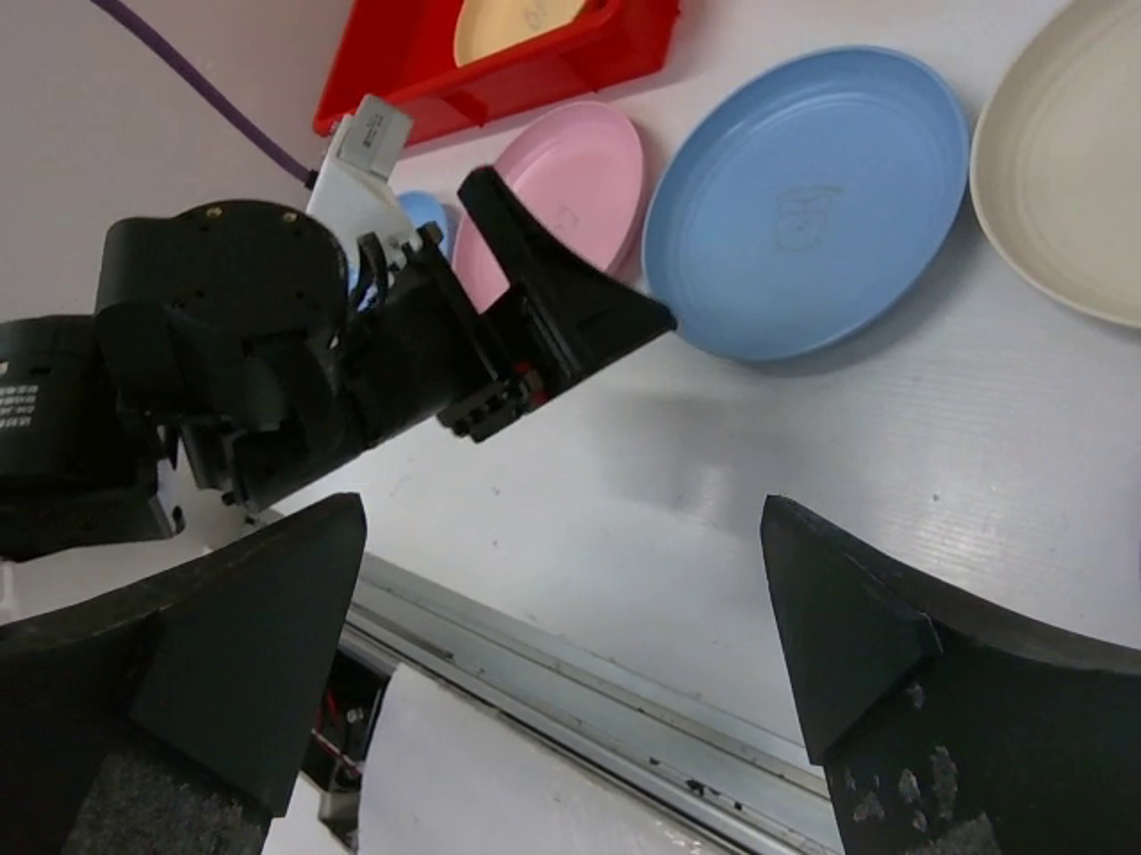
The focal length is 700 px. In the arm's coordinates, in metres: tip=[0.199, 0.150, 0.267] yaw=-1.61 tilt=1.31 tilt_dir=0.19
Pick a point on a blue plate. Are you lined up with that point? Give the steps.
Blue plate: at (810, 200)
Where the gripper would land if lowered straight down: (917, 605)
Error right in the image ≈ -0.024 m
Error up in the image ≈ 0.241 m
Image right, in the arm's axes = (cos(yaw), sin(yaw)) = (cos(-1.61), sin(-1.61)) = (-0.039, -0.999)
Image up, in the arm's axes = (-sin(yaw), cos(yaw)) = (0.999, -0.039)
Move = error right × image right + error up × image up = -0.024 × (-0.039, -0.999) + 0.241 × (0.999, -0.039) = (0.242, 0.015) m
Target = tip + move = (0.199, 0.150) + (0.242, 0.015) = (0.441, 0.165) m
Distance to move = √(0.242² + 0.015²) = 0.242 m
Lined up (within 0.02 m)? 0.242 ≥ 0.02, so no
